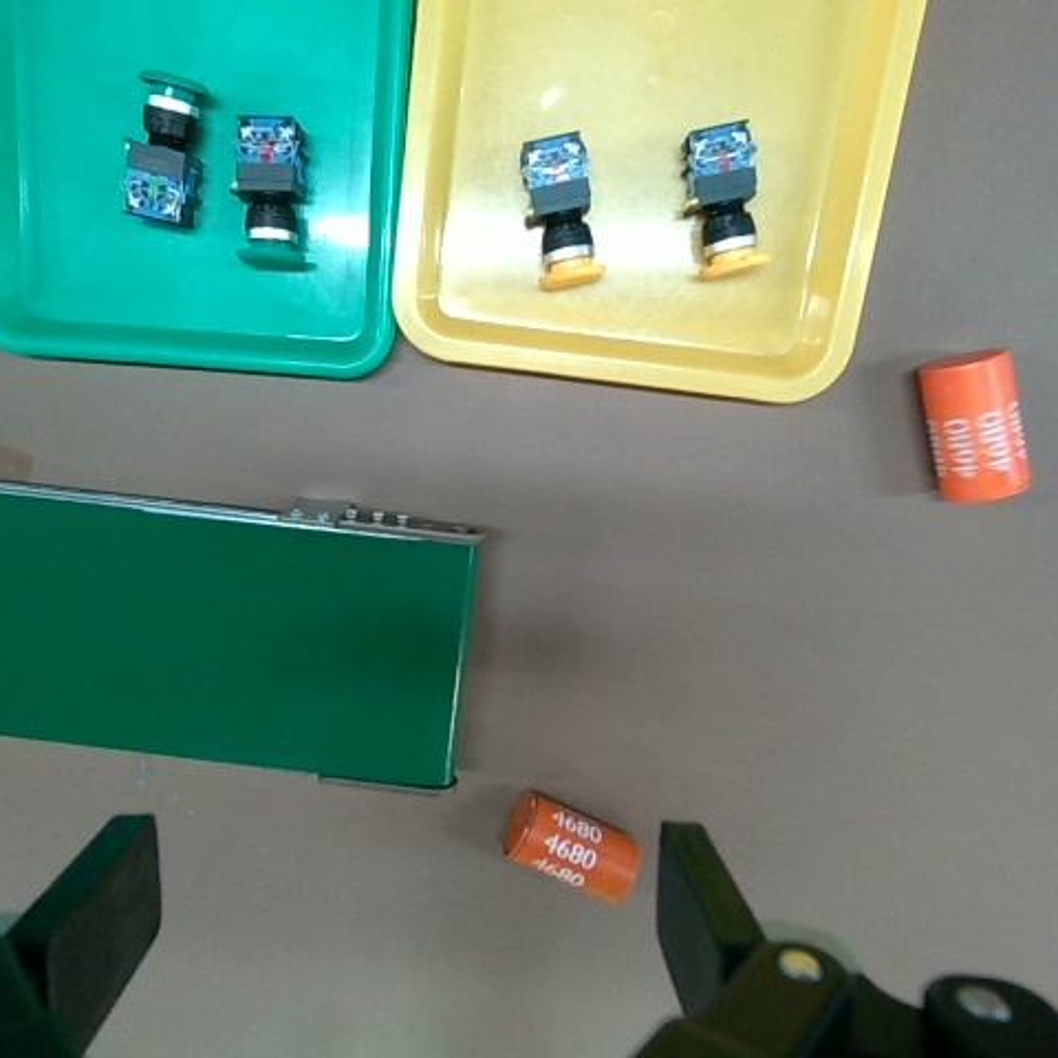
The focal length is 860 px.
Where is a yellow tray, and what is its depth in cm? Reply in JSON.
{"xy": [508, 71], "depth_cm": 48.5}
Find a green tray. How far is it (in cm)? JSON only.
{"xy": [73, 281], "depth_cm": 52.0}
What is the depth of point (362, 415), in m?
0.531
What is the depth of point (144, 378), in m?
0.531
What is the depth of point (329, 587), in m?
0.482
